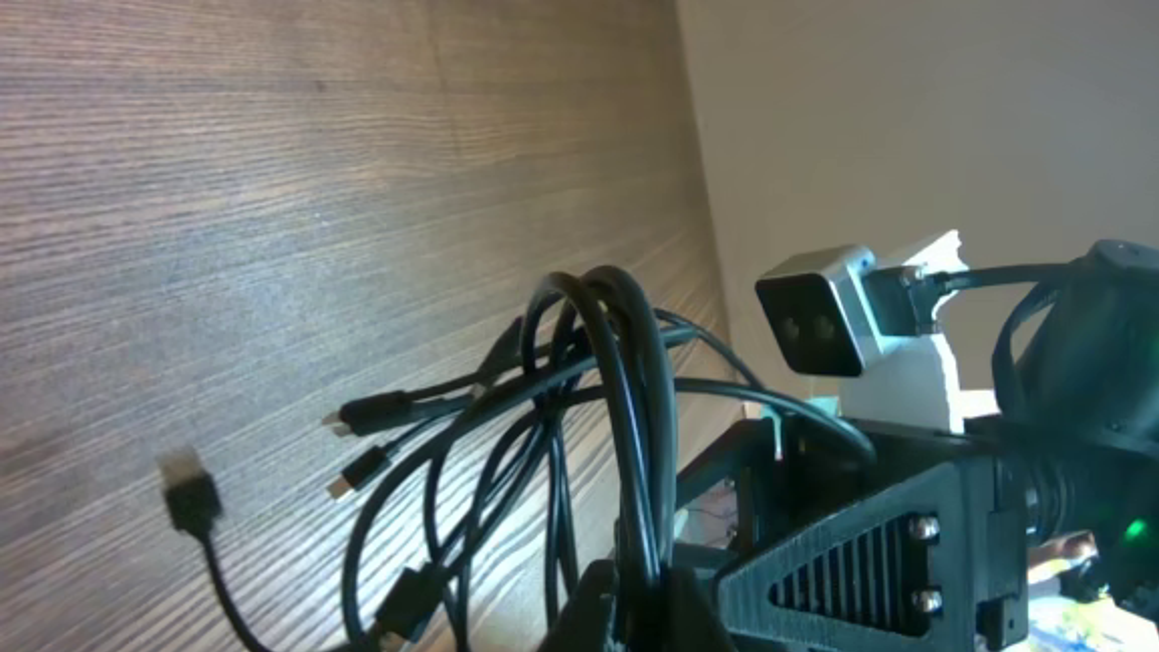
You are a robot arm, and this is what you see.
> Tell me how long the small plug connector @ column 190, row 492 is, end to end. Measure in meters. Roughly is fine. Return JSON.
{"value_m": 0.03}
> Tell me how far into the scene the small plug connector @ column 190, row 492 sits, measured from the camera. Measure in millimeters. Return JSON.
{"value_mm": 254}
